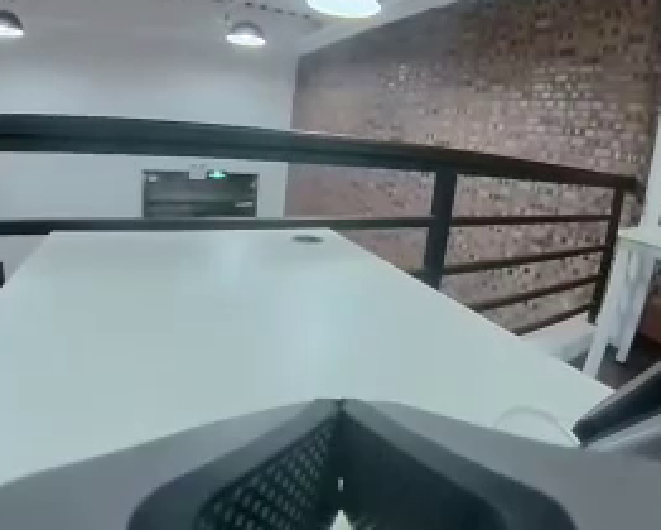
Of the spot at (541, 147) and the spot at (321, 162), which sits deeper in the scene?
the spot at (541, 147)
Of the spot at (581, 258) and the spot at (165, 198), which sits deeper in the scene?
the spot at (165, 198)
Of the spot at (145, 142) and the spot at (551, 377), which sits deeper in the scene?
the spot at (145, 142)
How far is the spot at (594, 162) from where the picture was taken?
2.13 meters
What's the straight distance from the spot at (541, 147) over to the spot at (551, 377)?
2.64 meters
